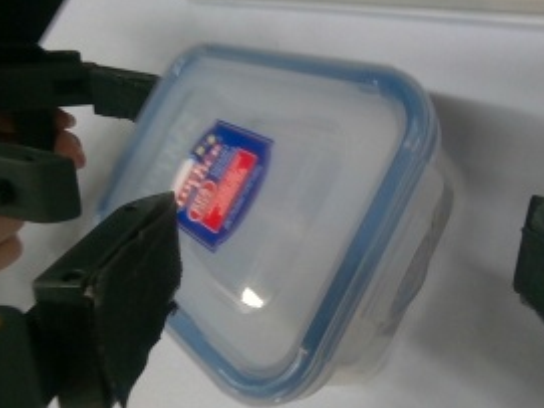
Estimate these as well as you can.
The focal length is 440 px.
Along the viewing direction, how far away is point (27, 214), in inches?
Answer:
Approximately 6 inches
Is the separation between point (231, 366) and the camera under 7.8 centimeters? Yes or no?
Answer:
No
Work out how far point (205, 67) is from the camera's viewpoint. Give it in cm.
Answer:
Approximately 16 centimeters
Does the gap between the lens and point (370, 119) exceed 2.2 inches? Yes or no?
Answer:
Yes
